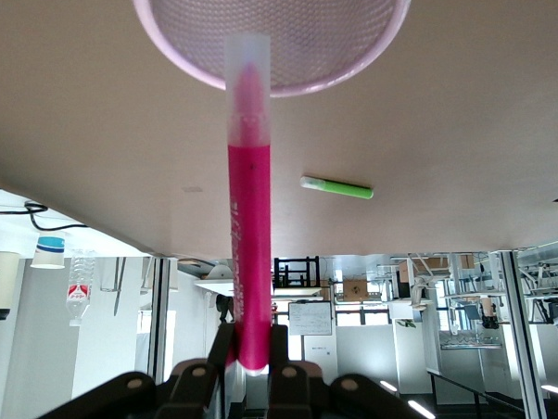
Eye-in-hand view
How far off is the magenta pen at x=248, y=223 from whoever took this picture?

122mm

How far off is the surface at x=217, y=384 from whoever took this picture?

115mm

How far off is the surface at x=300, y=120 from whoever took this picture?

369mm

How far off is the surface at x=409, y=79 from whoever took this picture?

305mm

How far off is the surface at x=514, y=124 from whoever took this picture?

380mm

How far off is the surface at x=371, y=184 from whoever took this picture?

553mm

